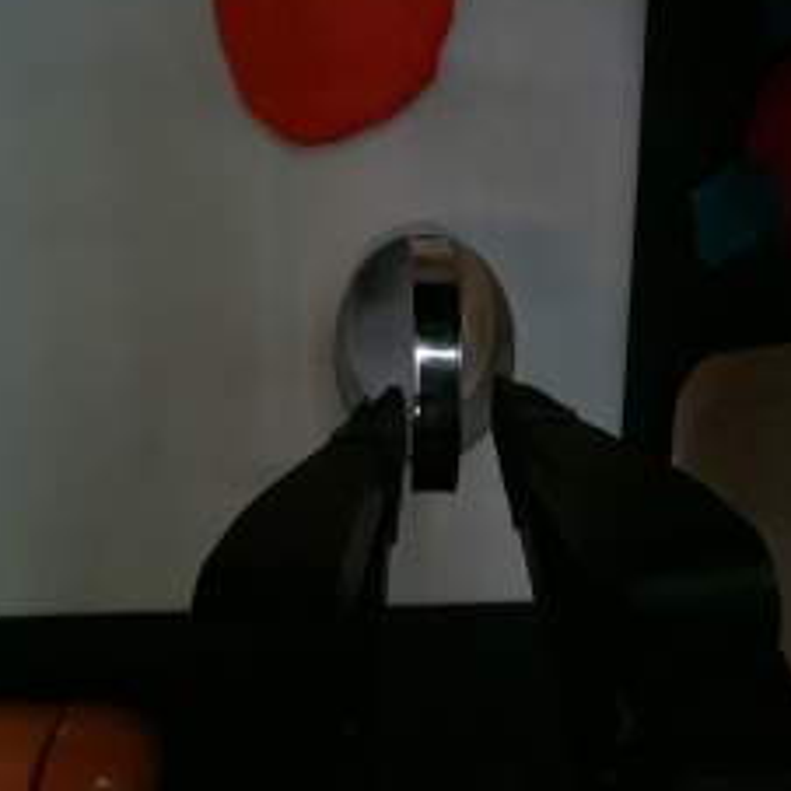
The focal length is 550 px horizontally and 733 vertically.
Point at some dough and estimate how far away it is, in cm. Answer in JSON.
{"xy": [337, 22], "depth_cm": 17.7}
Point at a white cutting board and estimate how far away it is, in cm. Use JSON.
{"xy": [113, 316], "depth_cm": 19.1}
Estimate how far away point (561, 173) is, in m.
0.19
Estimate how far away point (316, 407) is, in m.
0.20
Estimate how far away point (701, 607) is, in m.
0.07
